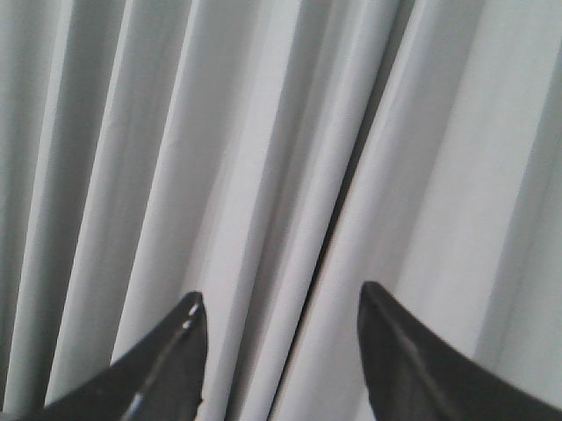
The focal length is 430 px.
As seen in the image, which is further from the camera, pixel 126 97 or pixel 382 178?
pixel 126 97

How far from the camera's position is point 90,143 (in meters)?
0.664

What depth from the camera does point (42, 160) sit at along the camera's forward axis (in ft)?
2.038

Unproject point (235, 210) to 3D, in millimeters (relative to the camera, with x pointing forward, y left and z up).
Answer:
(592, 58, -15)

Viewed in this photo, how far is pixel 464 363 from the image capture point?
0.074m

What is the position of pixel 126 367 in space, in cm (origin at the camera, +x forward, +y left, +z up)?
(7.7, 2.7, -2.9)

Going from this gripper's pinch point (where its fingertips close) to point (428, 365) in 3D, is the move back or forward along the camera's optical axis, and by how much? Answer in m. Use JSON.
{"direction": "back", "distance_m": 0.043}

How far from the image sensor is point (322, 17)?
0.590 m

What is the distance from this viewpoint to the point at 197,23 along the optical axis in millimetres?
563

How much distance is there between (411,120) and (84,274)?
0.512 meters

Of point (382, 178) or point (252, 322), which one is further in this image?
point (252, 322)

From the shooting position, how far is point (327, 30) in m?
0.598

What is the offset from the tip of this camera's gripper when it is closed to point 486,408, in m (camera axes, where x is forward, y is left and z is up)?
(-0.056, -0.026, 0.003)

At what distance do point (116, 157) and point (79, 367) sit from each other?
32.7cm

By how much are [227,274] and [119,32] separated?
1.166 feet

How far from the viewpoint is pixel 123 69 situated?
0.591 m

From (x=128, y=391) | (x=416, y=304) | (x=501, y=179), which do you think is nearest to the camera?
(x=128, y=391)

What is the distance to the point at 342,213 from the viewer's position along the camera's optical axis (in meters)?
0.583

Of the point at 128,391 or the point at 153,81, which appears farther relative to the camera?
the point at 153,81

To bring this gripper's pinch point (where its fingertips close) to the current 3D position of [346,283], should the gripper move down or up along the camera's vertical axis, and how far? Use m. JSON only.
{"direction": "down", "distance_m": 0.080}

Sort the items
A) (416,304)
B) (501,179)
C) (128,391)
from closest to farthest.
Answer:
(128,391) → (501,179) → (416,304)

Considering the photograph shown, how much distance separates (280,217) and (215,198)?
0.100 m

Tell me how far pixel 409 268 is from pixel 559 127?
259 millimetres

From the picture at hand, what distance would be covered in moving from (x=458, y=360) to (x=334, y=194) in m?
0.508

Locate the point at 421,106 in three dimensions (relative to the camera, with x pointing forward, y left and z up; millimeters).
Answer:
(567, -186, 123)

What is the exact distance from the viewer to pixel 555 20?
1.711 feet

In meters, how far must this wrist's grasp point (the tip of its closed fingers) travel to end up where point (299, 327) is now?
0.507
